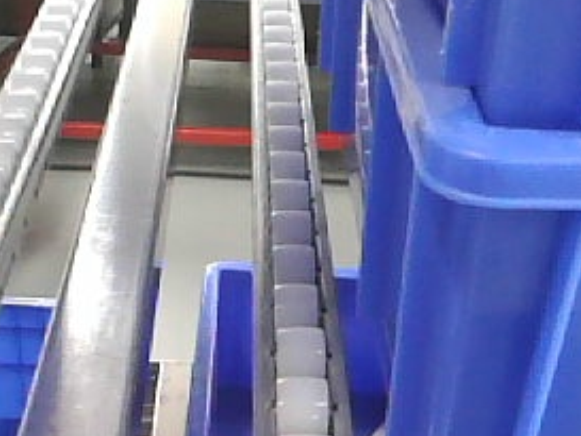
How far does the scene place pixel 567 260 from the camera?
28.2 cm

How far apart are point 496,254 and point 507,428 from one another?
0.205 feet

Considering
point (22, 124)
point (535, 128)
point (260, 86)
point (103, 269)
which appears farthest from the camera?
point (260, 86)

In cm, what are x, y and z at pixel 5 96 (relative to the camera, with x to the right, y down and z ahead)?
(-18.9, -8.1, 69.8)

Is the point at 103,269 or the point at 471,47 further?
the point at 103,269

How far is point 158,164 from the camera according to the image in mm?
607

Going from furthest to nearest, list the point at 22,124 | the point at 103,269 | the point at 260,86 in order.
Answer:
the point at 260,86, the point at 22,124, the point at 103,269

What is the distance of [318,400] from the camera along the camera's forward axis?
1.417 ft

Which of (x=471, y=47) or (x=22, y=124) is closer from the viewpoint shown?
(x=471, y=47)

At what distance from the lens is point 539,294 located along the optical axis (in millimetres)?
291

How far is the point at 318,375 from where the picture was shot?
1.426ft

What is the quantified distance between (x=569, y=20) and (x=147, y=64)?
0.508 m

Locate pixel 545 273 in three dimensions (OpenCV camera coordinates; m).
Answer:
(0.069, 0.015, 0.287)

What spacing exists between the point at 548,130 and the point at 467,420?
0.307 feet

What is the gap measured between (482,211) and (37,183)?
38.7 cm

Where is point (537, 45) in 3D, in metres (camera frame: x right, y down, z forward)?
(0.060, -0.042, 0.260)

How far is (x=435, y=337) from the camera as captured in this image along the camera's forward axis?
0.320 metres

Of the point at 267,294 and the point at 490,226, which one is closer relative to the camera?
the point at 490,226

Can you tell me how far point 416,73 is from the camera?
292 millimetres

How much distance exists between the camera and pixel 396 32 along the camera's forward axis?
0.324 m

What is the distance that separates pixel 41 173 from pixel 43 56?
147mm

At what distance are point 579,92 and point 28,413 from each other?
0.244m

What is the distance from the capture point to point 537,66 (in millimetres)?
262
